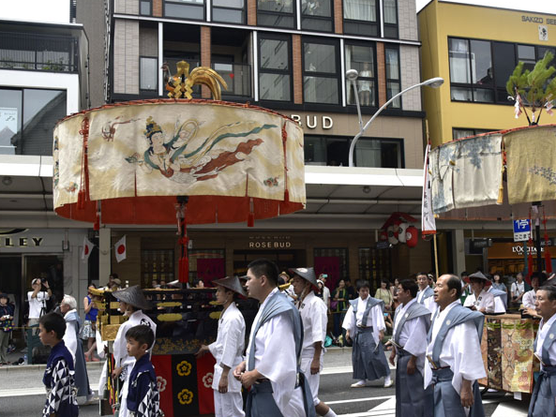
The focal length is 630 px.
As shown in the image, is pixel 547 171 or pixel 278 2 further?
pixel 278 2

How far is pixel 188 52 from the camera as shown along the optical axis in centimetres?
2361

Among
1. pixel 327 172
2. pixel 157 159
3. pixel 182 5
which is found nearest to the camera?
pixel 157 159

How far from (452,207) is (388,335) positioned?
7929 mm

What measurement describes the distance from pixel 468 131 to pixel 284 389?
22366 millimetres

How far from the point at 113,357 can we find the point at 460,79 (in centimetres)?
2192

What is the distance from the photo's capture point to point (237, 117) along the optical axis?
22.9 feet

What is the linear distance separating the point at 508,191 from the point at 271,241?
44.7ft

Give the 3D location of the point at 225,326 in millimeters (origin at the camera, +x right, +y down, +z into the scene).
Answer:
(-523, 1177, 6270)

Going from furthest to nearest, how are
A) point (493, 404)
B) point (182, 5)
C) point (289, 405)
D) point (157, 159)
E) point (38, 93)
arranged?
1. point (182, 5)
2. point (38, 93)
3. point (493, 404)
4. point (157, 159)
5. point (289, 405)

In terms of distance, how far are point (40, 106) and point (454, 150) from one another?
1406 centimetres

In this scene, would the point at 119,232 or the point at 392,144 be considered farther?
the point at 392,144

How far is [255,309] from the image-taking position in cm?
709

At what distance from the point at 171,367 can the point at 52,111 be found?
1471 centimetres

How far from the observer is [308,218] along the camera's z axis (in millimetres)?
19755

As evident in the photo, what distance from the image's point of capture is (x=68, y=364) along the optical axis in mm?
4978

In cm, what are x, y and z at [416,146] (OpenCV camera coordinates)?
(531, -236, 2438)

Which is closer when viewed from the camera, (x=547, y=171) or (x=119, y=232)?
(x=547, y=171)

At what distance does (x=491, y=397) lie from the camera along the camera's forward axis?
9.23 meters

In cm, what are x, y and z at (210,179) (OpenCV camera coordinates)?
(-73, -31, 685)

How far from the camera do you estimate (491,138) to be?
30.5 feet

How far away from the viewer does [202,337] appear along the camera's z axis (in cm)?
701

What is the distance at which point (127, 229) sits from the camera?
20003 mm
